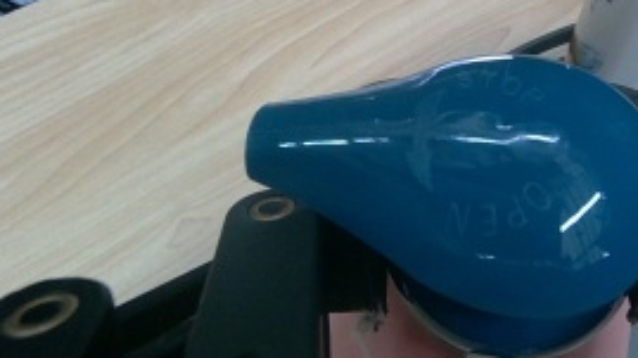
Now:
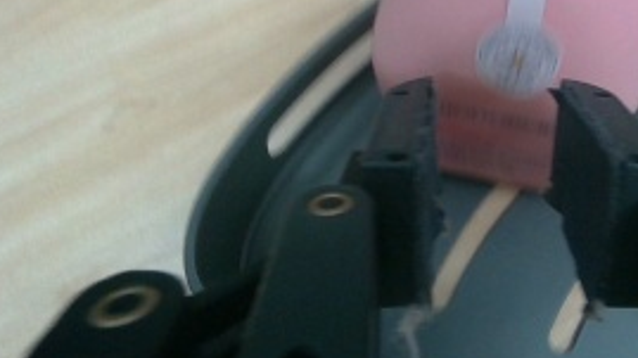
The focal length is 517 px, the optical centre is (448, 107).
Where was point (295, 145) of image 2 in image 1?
hidden
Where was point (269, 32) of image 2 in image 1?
hidden
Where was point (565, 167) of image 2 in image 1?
on the gripper
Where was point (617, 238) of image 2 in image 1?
on the gripper
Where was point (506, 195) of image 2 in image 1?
hidden
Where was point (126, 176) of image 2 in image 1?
hidden
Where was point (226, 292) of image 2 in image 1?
on the gripper
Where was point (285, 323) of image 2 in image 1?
on the gripper
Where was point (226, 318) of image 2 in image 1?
on the gripper
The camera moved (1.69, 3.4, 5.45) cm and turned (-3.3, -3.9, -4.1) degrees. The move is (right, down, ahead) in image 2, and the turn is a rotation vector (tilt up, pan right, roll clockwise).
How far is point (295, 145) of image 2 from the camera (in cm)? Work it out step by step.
In image 1: hidden, so can't triangulate
Depth by eye: about 18.4 cm
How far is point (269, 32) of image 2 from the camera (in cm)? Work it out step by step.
In image 1: hidden, so can't triangulate
Depth by eye: about 22.0 cm
